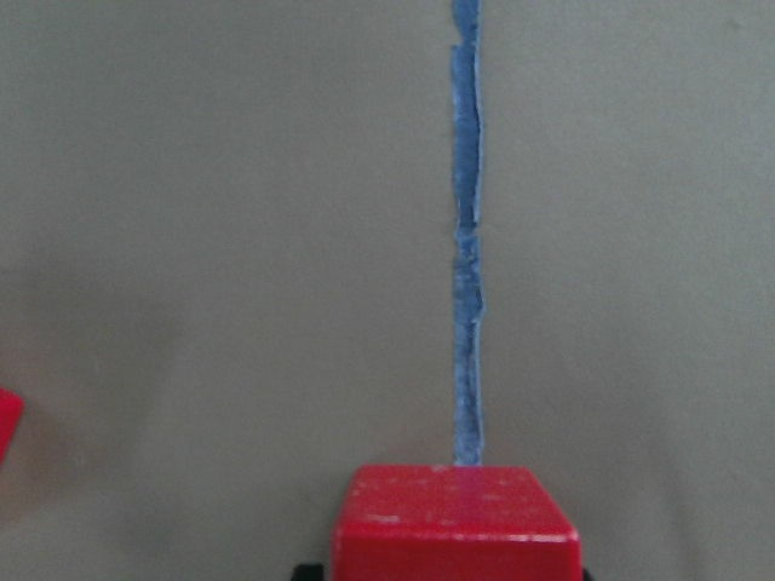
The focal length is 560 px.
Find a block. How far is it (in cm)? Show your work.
Pixel: (415, 523)
Endpoints: (337, 523), (570, 523)
Span in pixels = 570 - 337 = 233 px
Physical span ≈ 4.8 cm
Distance from the camera = focal length × physical span / span in pixels = 560 × 4.8 / 233 = 11.5 cm
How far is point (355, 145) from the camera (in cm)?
17.0
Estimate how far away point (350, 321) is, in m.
0.17
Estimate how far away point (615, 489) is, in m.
0.16
